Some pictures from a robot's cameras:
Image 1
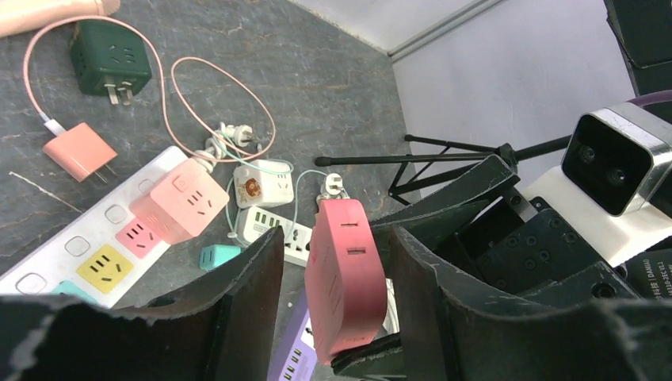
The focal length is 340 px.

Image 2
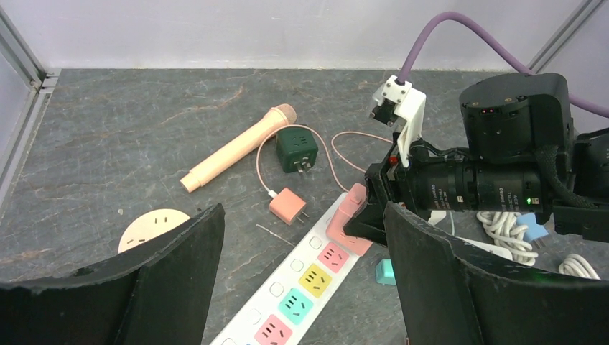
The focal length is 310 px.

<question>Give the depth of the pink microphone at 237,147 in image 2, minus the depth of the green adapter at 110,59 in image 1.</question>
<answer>17.6cm.</answer>
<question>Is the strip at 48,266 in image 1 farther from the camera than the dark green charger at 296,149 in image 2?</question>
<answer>Nope.</answer>
